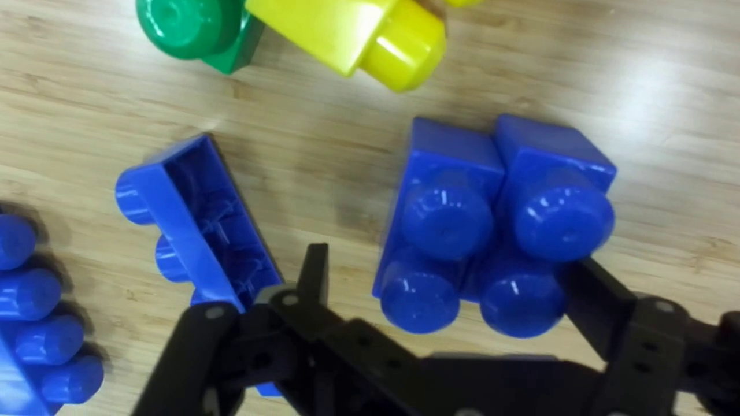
closest to cam between the square blue block @ (x=480, y=227) and the spot at pixel (x=427, y=129)? -> the square blue block @ (x=480, y=227)
Estimate the camera's range to the spot at pixel (x=33, y=266). [cm] -> approx. 22.5 cm
In this image, which is closer: the spot at pixel (x=527, y=285) or the spot at pixel (x=282, y=191)? -> the spot at pixel (x=527, y=285)
Depth reading at the spot at pixel (x=410, y=322) in cm? -> approx. 14.2 cm
